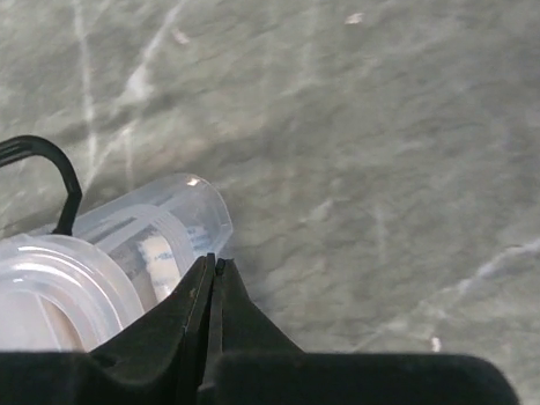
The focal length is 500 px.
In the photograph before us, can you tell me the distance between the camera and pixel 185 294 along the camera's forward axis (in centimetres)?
10.9

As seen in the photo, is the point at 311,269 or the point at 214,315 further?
the point at 311,269

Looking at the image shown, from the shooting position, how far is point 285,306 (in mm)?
250

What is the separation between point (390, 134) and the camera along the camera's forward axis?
0.732 feet

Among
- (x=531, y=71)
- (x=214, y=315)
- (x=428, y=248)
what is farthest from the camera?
(x=428, y=248)

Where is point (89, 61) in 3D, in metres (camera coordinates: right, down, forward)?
(-0.087, -0.068, 0.235)

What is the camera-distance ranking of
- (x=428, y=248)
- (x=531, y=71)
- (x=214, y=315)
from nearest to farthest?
1. (x=214, y=315)
2. (x=531, y=71)
3. (x=428, y=248)

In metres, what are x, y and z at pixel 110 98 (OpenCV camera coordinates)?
(-0.078, -0.050, 0.239)

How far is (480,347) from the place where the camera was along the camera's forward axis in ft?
0.786

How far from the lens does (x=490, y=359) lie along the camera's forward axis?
24.0 centimetres

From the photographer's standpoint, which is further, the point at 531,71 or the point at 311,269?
the point at 311,269

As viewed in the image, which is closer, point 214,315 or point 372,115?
point 214,315

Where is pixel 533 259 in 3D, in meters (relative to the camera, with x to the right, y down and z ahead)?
(0.115, 0.025, 0.226)

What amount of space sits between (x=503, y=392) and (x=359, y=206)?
201mm

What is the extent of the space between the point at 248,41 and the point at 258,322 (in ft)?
0.524

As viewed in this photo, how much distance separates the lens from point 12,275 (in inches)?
5.14

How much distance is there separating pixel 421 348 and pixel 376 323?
2.4 cm

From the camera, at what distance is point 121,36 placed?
0.230m

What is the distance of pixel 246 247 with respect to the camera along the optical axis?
0.806 ft

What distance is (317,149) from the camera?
0.229 m

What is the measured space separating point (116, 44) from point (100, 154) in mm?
54

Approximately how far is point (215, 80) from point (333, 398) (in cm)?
21.0

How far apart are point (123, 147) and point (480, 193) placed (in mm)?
166
